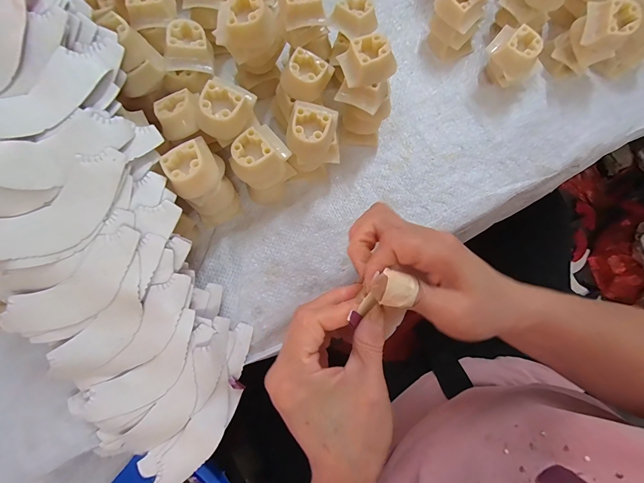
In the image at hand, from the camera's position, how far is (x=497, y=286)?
0.616ft

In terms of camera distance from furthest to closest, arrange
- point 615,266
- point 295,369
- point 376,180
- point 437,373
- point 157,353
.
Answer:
point 615,266 → point 437,373 → point 376,180 → point 157,353 → point 295,369

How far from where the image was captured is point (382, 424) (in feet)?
0.562

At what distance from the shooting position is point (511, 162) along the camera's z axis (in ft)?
1.001

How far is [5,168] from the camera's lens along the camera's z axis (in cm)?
19.8

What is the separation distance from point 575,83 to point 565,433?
33.2cm

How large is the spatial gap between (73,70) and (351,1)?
23.4cm

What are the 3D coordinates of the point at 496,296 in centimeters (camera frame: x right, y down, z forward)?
(10.7, 3.4, 18.6)

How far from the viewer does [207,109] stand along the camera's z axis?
0.230 m

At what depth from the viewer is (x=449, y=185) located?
0.990ft

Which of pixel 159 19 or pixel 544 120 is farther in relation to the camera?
pixel 544 120

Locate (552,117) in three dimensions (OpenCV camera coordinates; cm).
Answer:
(23.7, -12.7, 31.3)

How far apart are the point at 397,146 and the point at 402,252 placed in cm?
17.1

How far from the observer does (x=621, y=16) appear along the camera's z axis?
0.274 metres

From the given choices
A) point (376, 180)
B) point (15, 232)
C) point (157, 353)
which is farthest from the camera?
point (376, 180)

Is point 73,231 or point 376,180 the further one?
point 376,180

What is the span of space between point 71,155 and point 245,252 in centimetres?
14.4

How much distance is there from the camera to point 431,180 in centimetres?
30.3

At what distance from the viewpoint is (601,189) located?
3.231 ft

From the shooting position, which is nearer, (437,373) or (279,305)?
(279,305)

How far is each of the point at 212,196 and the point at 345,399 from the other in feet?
0.595

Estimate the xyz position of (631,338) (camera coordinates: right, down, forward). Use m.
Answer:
(0.221, 0.069, 0.218)

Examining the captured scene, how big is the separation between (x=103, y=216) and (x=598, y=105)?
469 mm
